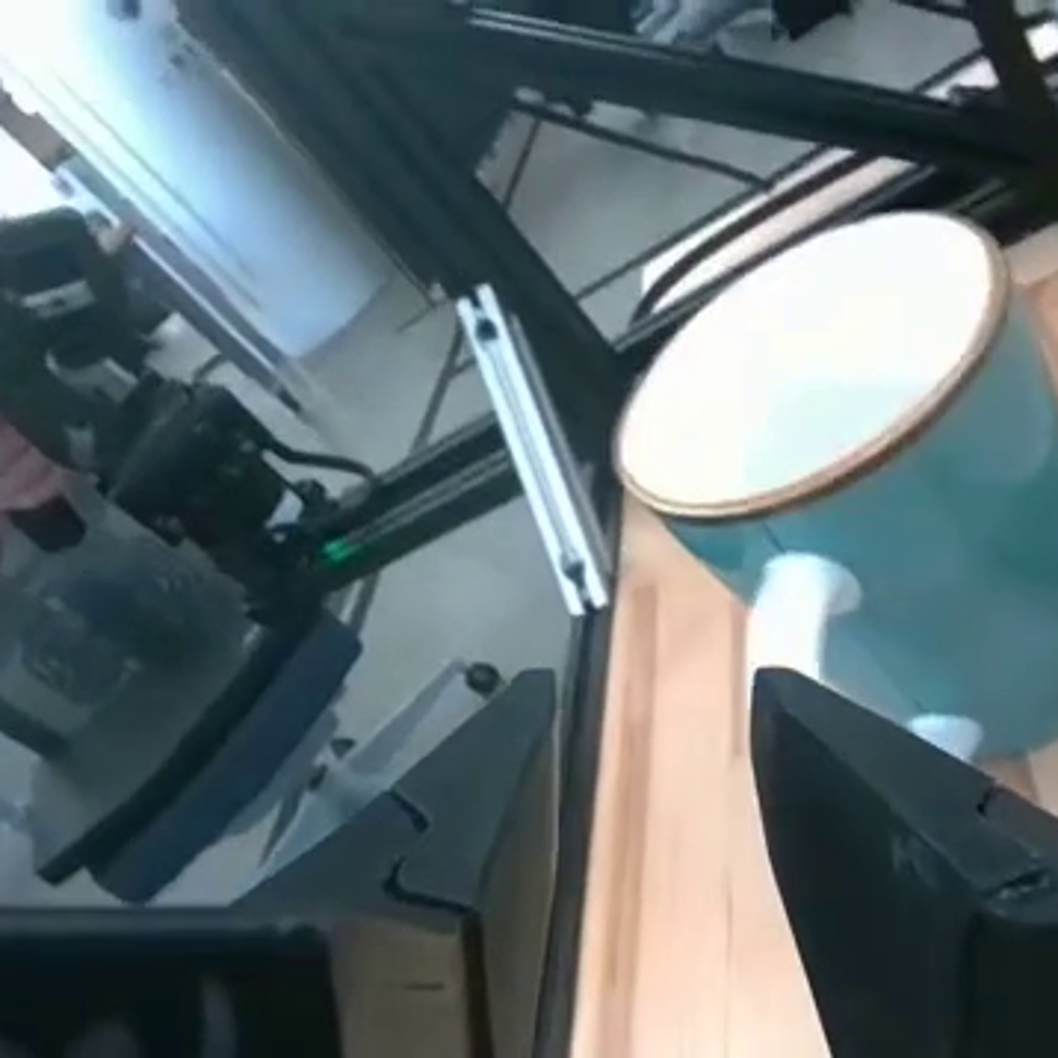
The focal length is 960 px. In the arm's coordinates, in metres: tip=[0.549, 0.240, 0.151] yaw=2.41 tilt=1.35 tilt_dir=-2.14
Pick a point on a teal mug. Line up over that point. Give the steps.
Teal mug: at (843, 441)
Where the gripper would land: below the image
Gap right in the image ≈ 0.027 m
Gap up in the image ≈ 0.085 m
Image right, in the arm's axes = (cos(yaw), sin(yaw)) = (cos(2.41), sin(2.41)) = (-0.744, 0.668)
Image up, in the arm's axes = (-sin(yaw), cos(yaw)) = (-0.668, -0.744)
Move = gap right × image right + gap up × image up = 0.027 × (-0.744, 0.668) + 0.085 × (-0.668, -0.744) = (-0.077, -0.045) m
Target = tip + move = (0.549, 0.240) + (-0.077, -0.045) = (0.472, 0.195) m
Distance to move = √((-0.077)² + (-0.045)²) = 0.089 m
Lined up to begin with (within 0.02 m)? 0.089 ≥ 0.02, so no
